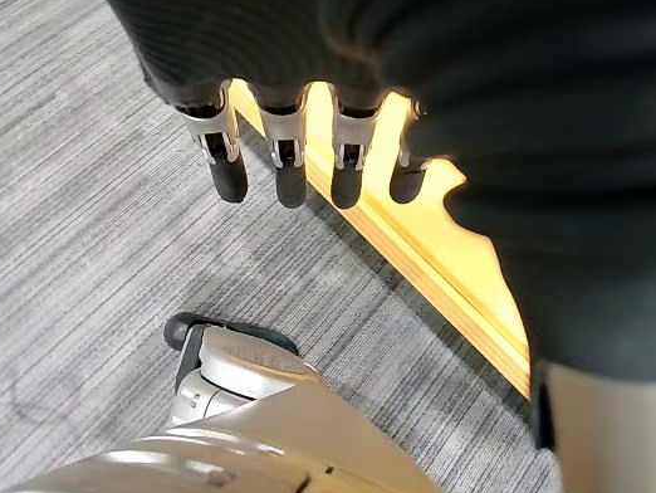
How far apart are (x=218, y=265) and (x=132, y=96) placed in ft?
0.937

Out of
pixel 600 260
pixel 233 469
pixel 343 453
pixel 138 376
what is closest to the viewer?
pixel 600 260

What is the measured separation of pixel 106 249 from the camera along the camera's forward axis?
51.2 centimetres

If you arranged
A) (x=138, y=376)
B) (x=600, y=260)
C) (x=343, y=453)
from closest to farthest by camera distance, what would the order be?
(x=600, y=260), (x=343, y=453), (x=138, y=376)

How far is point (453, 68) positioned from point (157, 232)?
0.540 meters

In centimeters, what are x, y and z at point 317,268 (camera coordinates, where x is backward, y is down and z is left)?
(-55.6, 3.3, 1.5)

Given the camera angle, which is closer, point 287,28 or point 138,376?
point 287,28

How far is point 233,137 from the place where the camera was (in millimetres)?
141

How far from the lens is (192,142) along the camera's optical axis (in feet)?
1.858

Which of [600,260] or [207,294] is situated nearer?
[600,260]

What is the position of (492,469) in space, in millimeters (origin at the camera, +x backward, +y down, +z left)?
(-534, 318, -233)

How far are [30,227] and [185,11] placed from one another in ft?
1.892

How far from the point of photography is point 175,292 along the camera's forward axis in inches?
20.28

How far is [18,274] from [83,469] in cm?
48.3

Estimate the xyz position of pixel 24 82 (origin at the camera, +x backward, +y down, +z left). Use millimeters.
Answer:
(-546, -237, 440)

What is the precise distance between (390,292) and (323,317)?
0.357 feet

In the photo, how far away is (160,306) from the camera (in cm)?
50.7

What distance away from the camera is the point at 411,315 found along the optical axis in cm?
56.7

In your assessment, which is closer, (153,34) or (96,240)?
(153,34)

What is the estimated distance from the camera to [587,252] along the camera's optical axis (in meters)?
0.052

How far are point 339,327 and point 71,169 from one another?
44.1cm

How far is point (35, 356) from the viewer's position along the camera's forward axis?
0.464m

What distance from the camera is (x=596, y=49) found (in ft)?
0.141
